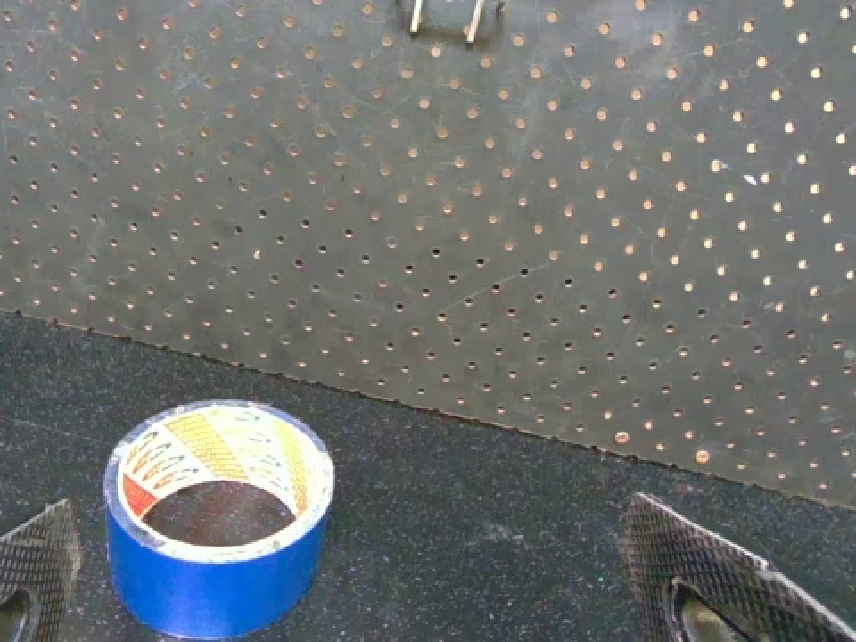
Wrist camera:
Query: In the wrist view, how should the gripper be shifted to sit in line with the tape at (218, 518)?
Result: left 2.6 inches / down 5.5 inches
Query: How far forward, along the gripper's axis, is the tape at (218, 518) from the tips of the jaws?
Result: 5.0 inches
